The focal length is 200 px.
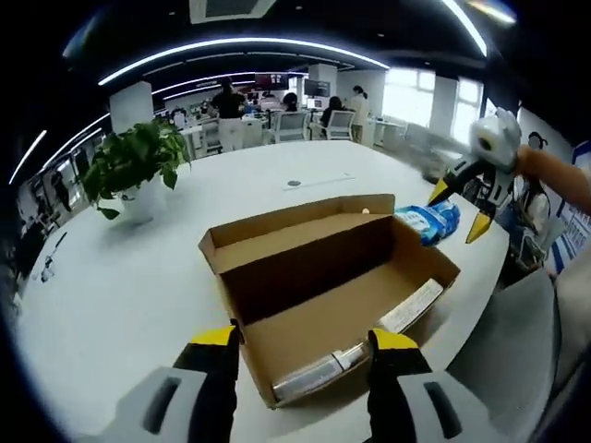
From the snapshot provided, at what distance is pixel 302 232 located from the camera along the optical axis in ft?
1.043

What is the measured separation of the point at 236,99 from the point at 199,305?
2.773m

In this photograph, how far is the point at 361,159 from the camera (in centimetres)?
85.6

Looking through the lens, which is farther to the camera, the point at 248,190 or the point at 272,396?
the point at 248,190

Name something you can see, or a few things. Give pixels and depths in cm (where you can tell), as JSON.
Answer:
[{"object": "blue soft packet", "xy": [429, 221], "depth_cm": 40.1}, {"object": "potted plant", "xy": [139, 161]}, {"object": "round socket", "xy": [294, 184], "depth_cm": 59.2}, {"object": "white strip", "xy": [412, 306], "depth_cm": 20.3}, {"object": "grey mesh chair", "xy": [517, 351]}, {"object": "white table", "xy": [111, 295]}]

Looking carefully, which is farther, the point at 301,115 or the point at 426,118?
the point at 426,118

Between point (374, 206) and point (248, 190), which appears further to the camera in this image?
point (248, 190)

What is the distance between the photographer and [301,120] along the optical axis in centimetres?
232.6

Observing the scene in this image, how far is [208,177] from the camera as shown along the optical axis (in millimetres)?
652

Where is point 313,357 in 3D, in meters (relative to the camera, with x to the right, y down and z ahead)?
(0.011, 0.147, 0.213)

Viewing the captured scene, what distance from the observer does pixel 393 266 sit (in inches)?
13.11

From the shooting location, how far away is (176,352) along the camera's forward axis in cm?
19.8

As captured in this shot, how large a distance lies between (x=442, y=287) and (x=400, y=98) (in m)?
5.269

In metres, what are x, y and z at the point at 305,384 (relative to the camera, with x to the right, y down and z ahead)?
(0.001, 0.151, 0.165)

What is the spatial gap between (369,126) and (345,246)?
13.354 feet

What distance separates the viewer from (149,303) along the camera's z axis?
250 mm

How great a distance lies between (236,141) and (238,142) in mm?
34

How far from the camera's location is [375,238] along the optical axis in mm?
317
